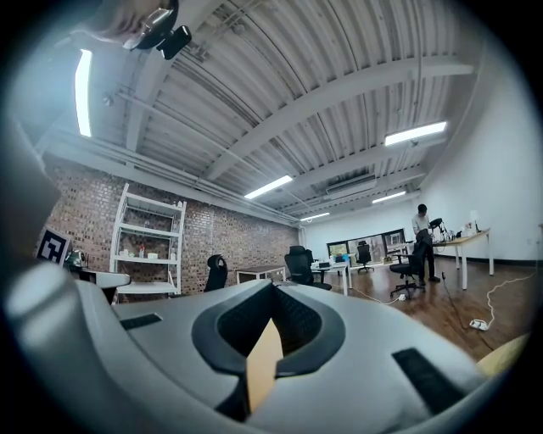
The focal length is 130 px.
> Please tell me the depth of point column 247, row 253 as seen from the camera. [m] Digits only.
3.55
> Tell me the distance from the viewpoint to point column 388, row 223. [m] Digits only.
3.90
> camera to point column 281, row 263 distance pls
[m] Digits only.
4.72
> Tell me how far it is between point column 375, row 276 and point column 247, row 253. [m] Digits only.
3.90
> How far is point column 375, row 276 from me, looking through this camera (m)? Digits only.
2.99
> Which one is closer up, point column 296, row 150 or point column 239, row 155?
point column 239, row 155
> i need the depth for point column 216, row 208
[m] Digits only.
3.11
